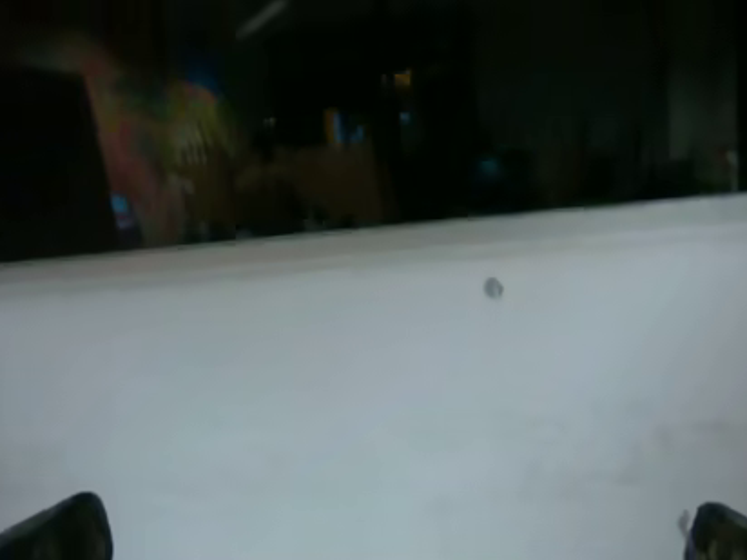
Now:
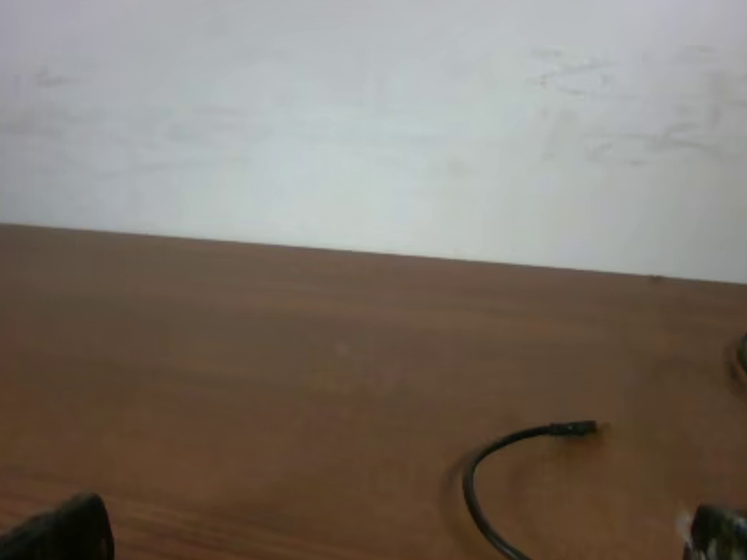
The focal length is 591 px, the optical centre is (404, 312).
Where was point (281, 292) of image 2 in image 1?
out of view
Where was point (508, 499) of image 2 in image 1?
out of view
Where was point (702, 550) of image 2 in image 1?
on the gripper
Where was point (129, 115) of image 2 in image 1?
[126, 472]
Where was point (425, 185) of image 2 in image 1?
[408, 523]
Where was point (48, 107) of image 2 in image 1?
[50, 468]
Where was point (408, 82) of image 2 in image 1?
[383, 438]
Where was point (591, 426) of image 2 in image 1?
out of view
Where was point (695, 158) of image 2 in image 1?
[657, 489]
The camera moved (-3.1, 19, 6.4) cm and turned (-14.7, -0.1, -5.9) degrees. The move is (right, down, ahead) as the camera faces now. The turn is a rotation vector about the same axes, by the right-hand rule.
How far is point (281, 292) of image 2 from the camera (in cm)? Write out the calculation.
In image 1: out of view, so can't triangulate
Depth by eye ≈ 57.1 cm
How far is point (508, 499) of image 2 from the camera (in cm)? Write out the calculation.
In image 1: out of view, so can't triangulate
Depth by eye ≈ 33.7 cm
